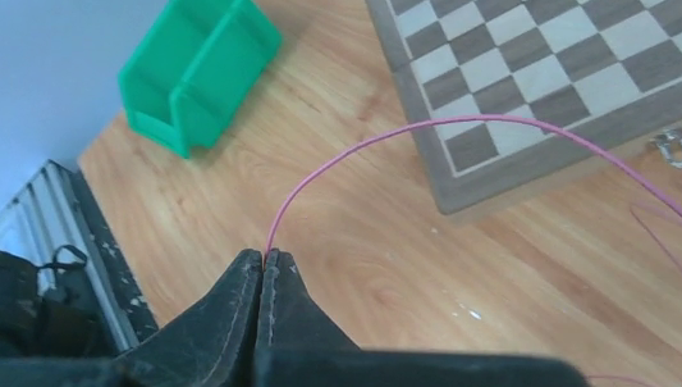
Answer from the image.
1. At what distance from the camera does point (145, 72) appear (cm)?
It's about 60 cm away.
2. how far apart point (639, 346) and point (301, 173)
Answer in cm.
Best guess: 29 cm.
3. How far is it from point (580, 62) over to point (76, 319) (cm)?
Best guess: 48 cm.
4. In this picture, how far from the camera is point (639, 346) (cm)?
That's 33 cm.
5. Estimate the real-world distance between point (145, 72) and point (224, 233). Answer in cm.
Looks like 22 cm.
6. What distance is point (580, 62) from the camera at (cm)?
Somewhere near 39 cm.
7. What distance is point (76, 319) from the camera at (cm)?
Maybe 51 cm.
